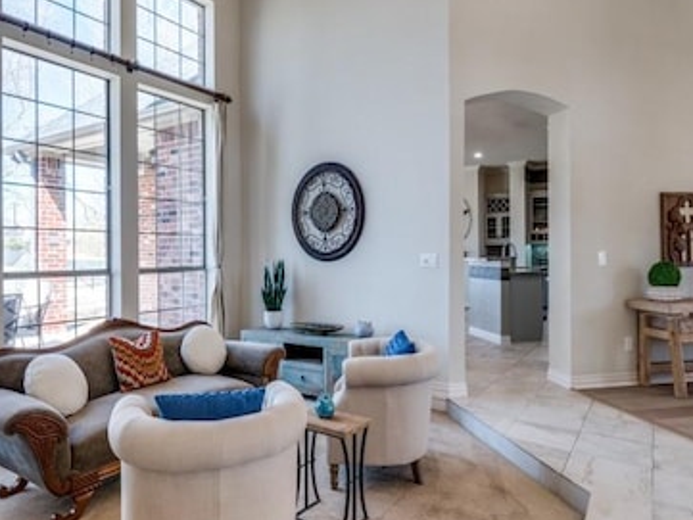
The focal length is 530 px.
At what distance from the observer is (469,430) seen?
4215mm

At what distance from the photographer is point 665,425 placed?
3.85m

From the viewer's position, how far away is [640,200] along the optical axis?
5.02 m

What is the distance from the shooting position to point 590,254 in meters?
4.95

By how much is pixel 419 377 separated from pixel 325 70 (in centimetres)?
352

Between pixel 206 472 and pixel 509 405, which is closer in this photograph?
pixel 206 472

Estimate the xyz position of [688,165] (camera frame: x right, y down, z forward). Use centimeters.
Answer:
(323, -89, 509)

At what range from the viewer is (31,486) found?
3.24 m

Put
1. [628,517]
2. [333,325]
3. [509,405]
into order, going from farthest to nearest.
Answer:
1. [333,325]
2. [509,405]
3. [628,517]

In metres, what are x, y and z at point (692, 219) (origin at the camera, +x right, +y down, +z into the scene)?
(3.22, -0.38, 5.03)

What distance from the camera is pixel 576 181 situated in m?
4.90

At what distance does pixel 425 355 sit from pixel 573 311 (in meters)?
2.28

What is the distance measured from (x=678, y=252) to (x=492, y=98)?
7.35ft

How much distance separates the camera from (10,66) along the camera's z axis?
4002mm

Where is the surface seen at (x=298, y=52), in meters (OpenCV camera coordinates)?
(-0.52, -2.21, 5.63)

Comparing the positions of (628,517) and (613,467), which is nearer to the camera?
(628,517)

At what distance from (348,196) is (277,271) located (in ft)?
3.73

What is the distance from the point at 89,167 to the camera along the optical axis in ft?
15.1

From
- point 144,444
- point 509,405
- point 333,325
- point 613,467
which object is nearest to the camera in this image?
point 144,444

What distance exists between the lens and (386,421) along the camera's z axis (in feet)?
10.5

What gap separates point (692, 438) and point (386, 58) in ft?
12.8

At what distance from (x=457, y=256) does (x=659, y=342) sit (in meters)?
2.22

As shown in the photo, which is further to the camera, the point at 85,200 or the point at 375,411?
the point at 85,200
